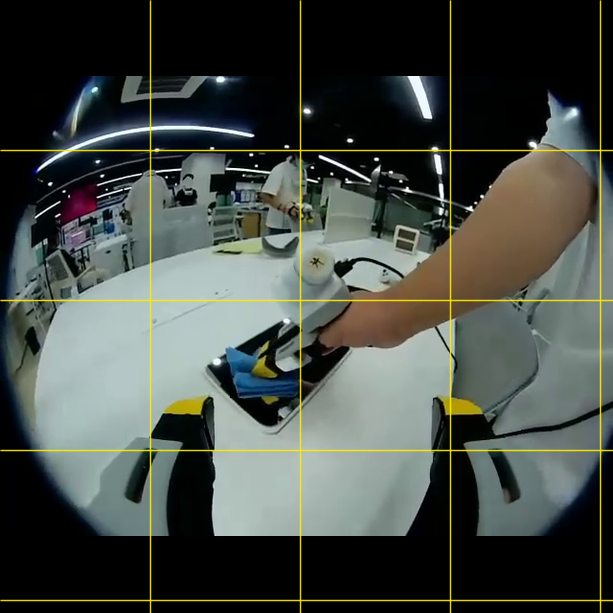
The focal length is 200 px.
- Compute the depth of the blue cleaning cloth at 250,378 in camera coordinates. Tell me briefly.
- Around 10.7 in.
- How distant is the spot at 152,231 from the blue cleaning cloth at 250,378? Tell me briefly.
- approx 39.3 in
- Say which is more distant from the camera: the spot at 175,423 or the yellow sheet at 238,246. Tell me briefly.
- The yellow sheet at 238,246 is the more distant one.
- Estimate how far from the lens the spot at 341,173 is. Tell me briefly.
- 209.2 in, roughly.
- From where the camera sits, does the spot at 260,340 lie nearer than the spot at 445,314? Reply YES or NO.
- NO
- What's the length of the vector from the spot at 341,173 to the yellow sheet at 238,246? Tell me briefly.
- My estimate is 235.8 in.
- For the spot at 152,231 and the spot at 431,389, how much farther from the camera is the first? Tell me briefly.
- The spot at 152,231 is farther by 16.1 in.
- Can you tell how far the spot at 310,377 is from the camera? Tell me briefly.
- Approximately 12.3 in.
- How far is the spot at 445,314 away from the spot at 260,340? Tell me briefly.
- ~12.4 in
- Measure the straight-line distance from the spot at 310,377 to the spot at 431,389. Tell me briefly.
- Roughly 8.6 in.
